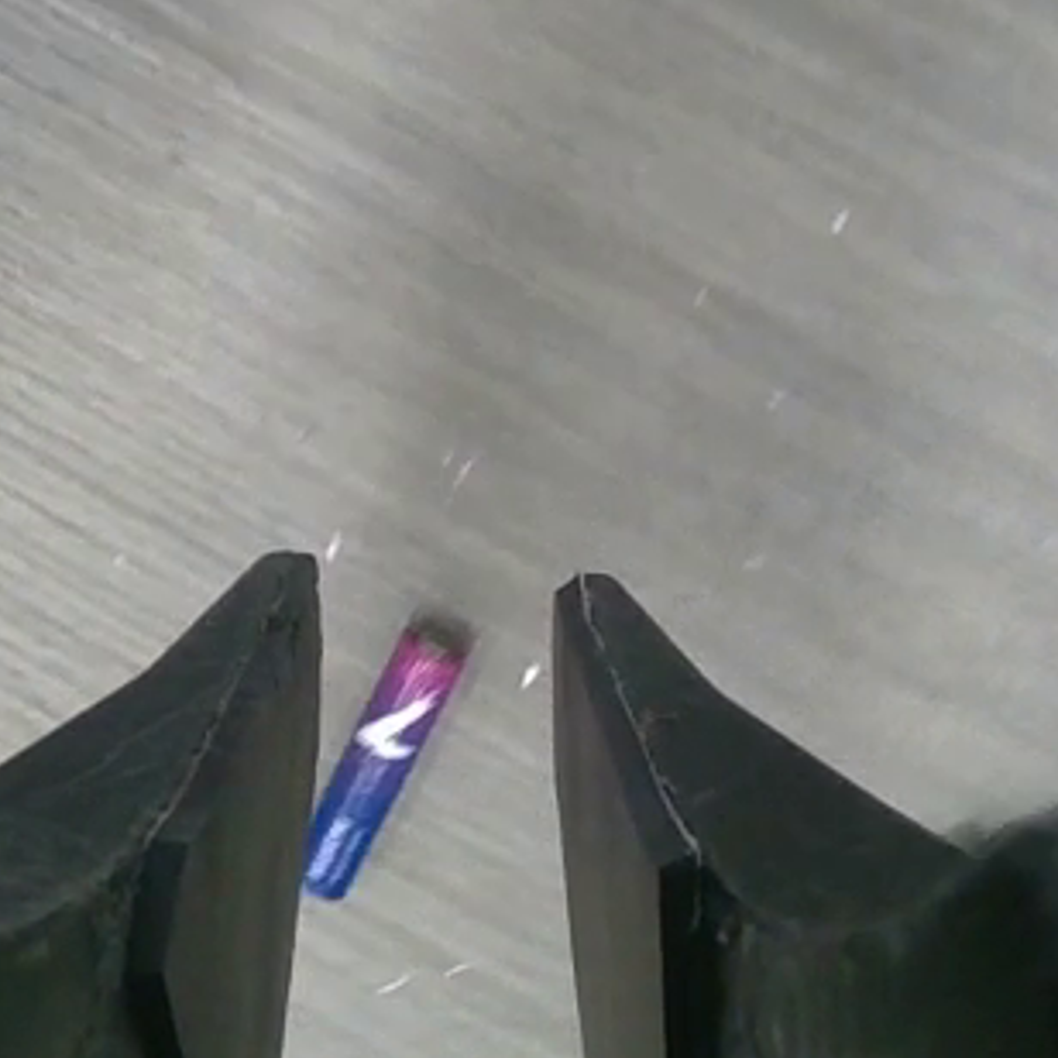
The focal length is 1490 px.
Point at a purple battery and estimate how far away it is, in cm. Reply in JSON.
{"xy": [417, 685], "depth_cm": 21.8}
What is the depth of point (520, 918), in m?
0.226
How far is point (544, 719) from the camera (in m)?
0.220
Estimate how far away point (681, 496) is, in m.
0.211
